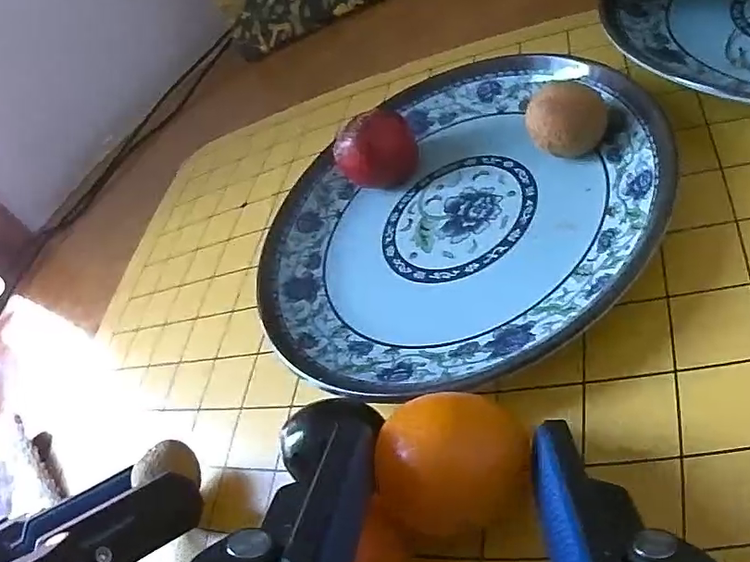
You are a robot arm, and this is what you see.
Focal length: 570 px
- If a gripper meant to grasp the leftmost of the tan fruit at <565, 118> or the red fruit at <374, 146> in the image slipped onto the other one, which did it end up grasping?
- The tan fruit
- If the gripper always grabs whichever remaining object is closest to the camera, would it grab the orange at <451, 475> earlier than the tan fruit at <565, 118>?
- Yes
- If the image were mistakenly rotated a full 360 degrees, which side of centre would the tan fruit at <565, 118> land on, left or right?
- Right
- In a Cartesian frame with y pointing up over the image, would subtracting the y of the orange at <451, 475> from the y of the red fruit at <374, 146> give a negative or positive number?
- Positive
